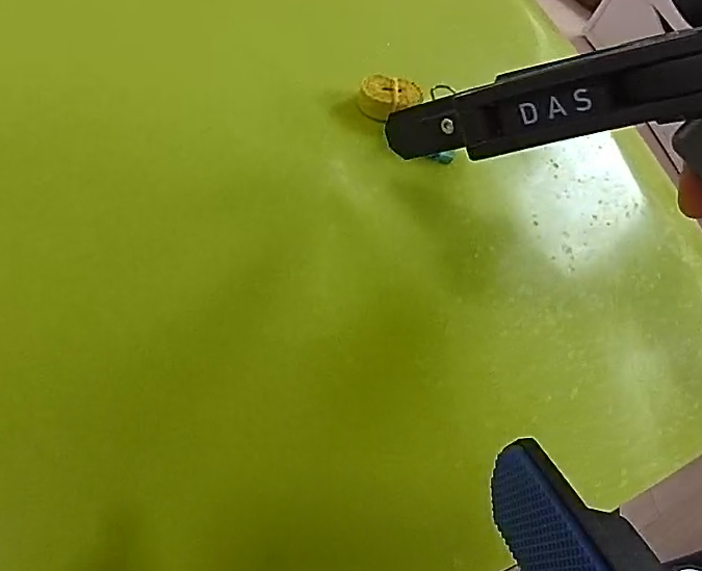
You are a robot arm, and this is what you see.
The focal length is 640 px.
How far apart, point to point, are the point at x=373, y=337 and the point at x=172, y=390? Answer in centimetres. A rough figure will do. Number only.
8

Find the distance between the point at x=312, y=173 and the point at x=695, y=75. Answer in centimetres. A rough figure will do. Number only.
16

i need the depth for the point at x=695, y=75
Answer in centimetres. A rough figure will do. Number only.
14

